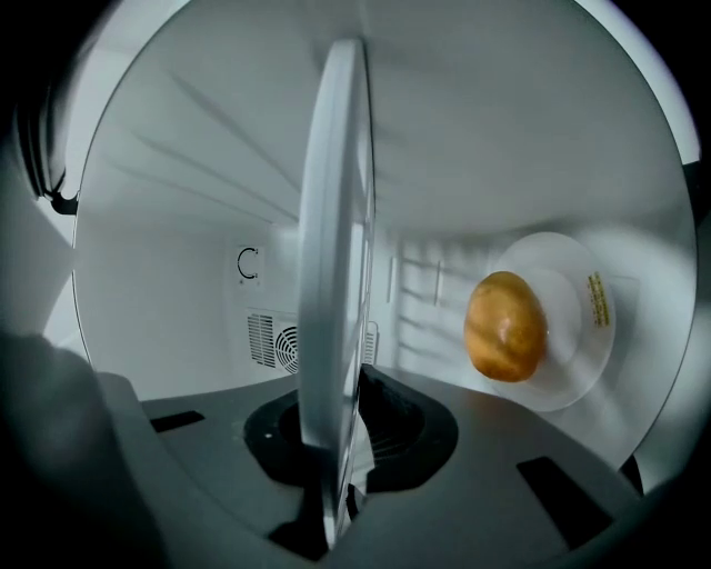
Query: I need to know which is nearer the camera, the spot at 406,265 or the yellow-orange fruit at 506,326.
[A] the spot at 406,265 [B] the yellow-orange fruit at 506,326
Result: [B]
Query: Out of the spot at 468,373 and the spot at 264,176, which is closer in?
[A] the spot at 468,373 [B] the spot at 264,176
Result: [B]
Query: Out of the spot at 481,358 and the spot at 224,239, which one is the farther away?
[A] the spot at 224,239 [B] the spot at 481,358
Result: [A]
Query: Where along the depth axis is the spot at 268,259, counting from the camera?
[A] 0.11 meters [B] 0.22 meters [C] 0.90 meters [D] 0.44 meters
Result: [B]
